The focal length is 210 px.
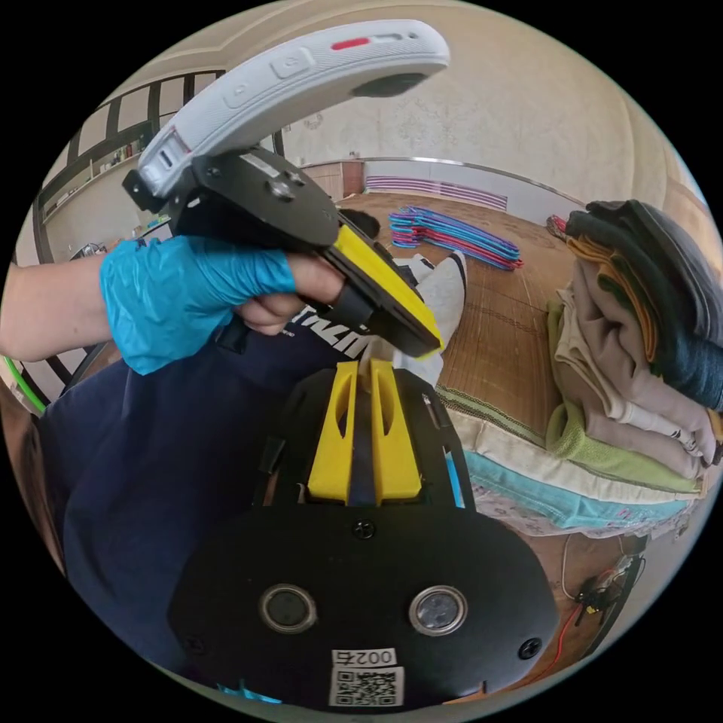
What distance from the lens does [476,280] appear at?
0.554 metres

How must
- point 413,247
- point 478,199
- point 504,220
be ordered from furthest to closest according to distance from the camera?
point 478,199 > point 504,220 > point 413,247

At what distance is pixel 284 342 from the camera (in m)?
0.349

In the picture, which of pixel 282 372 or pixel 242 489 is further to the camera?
pixel 282 372

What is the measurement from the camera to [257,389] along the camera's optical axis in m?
0.297

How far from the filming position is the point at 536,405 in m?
0.283

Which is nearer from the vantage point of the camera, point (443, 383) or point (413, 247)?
point (443, 383)

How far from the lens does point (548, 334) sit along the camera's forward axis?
1.300ft

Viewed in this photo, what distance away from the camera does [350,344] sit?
34.7cm

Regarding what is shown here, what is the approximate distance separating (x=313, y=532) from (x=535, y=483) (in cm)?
35.4

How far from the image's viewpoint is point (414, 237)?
697 millimetres

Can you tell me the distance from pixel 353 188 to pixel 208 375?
10.248ft

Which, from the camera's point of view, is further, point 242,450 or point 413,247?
point 413,247

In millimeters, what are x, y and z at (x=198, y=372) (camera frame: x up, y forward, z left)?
(-14, 314, 302)

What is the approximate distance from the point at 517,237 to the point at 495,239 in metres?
0.855

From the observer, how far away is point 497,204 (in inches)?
71.21

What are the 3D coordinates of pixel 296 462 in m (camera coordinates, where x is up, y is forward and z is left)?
(-0.033, 0.065, 0.023)

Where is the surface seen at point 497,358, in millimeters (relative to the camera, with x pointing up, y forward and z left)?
(11, 348, -252)

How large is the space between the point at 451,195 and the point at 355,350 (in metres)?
2.925

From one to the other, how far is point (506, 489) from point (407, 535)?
1.107 feet

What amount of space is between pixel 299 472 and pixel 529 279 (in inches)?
35.74

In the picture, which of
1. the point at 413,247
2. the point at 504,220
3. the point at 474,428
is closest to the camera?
the point at 474,428

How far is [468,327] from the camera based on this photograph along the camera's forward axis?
404 mm
